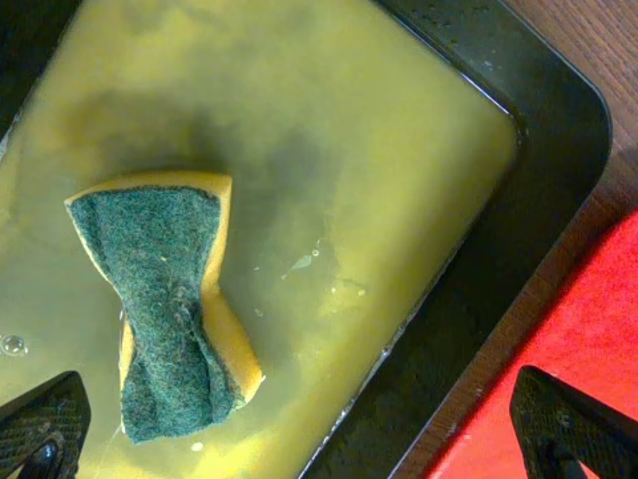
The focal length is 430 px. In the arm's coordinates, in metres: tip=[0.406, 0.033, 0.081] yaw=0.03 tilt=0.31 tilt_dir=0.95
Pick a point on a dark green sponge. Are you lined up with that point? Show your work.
Dark green sponge: pixel (146, 226)
Where the gripper would land: (261, 277)
Error right in the picture ≈ -0.040 m
Error up in the picture ≈ 0.028 m
Picture right, in the arm's axes = (cos(yaw), sin(yaw)) = (cos(0.03), sin(0.03)) = (1.000, 0.030)
Picture up, in the arm's axes = (-sin(yaw), cos(yaw)) = (-0.030, 1.000)
Move = error right · picture right + error up · picture up = -0.040 · (1.000, 0.030) + 0.028 · (-0.030, 1.000) = (-0.041, 0.027) m
New position = tip + move = (0.406, 0.033) + (-0.041, 0.027) = (0.365, 0.060) m
Length of the move = √((-0.041)² + 0.027²) = 0.049 m
Lined up (within 0.02 m)? 0.049 ≥ 0.02, so no
